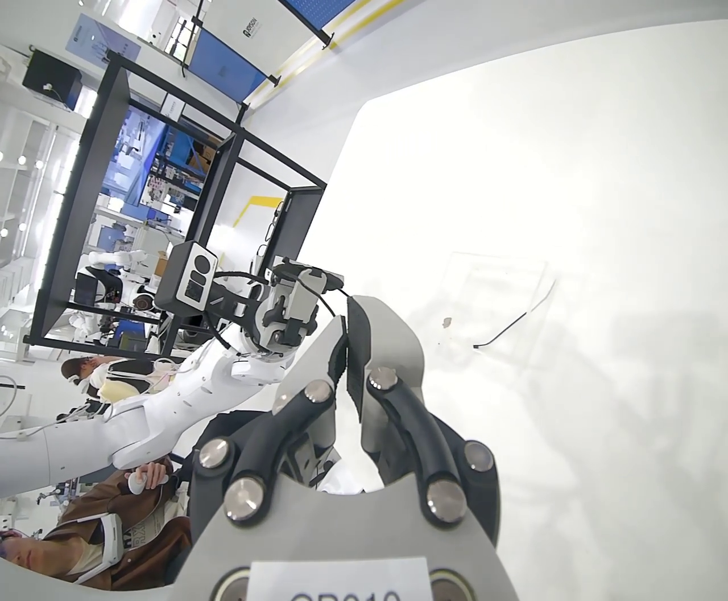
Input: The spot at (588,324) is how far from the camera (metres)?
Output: ~0.223 metres
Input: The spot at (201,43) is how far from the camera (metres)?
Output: ~3.830 metres
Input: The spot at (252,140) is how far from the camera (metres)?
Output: ~0.877 metres
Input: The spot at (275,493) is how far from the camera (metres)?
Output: ~0.060 metres
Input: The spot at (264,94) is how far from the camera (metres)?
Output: ~4.556 metres
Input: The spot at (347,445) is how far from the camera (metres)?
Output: ~0.387 metres
